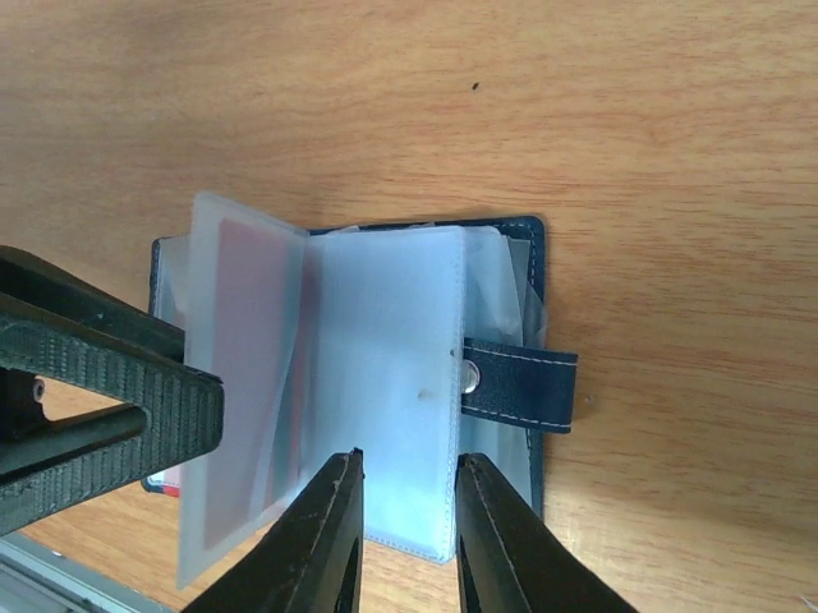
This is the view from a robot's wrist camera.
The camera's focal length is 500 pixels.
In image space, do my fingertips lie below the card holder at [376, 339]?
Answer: Yes.
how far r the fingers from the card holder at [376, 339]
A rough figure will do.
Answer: I'd put it at 64 mm.
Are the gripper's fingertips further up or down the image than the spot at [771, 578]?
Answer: The gripper's fingertips are further up in the image.
